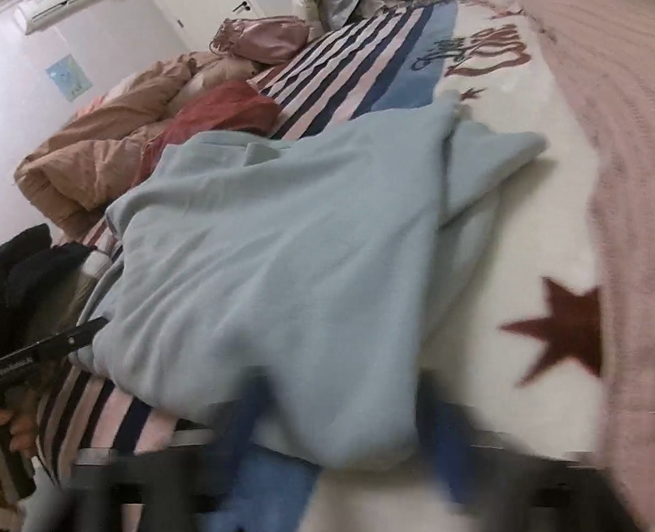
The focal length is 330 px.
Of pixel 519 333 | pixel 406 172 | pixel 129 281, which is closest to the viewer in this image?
pixel 519 333

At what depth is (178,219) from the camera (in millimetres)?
228

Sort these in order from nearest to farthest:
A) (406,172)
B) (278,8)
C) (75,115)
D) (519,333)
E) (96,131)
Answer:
(519,333) → (406,172) → (96,131) → (75,115) → (278,8)

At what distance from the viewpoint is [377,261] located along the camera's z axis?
5.10 inches

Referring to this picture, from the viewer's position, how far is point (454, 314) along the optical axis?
0.429 ft

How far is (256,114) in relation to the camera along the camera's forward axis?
16.42 inches

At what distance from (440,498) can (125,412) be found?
8.35 inches

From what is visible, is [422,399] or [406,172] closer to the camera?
[422,399]

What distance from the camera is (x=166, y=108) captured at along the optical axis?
88.9cm

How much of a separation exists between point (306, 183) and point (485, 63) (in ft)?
0.91

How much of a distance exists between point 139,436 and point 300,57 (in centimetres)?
99.1

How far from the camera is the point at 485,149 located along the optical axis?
6.20 inches

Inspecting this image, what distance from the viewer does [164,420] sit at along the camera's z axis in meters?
0.17

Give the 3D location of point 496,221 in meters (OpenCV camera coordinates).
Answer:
(0.085, -0.024, 0.152)

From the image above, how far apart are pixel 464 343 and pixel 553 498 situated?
7.5 cm

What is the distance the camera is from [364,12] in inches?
53.63

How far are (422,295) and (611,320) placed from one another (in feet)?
0.25

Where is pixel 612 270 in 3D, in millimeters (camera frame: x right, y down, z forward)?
(113, -1, 97)

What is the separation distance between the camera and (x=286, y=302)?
0.440 feet

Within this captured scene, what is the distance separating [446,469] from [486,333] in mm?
61

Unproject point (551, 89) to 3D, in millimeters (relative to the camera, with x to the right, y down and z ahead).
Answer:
(185, -154, 204)

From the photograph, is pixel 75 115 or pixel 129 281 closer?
pixel 129 281

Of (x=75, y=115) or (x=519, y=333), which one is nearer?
(x=519, y=333)
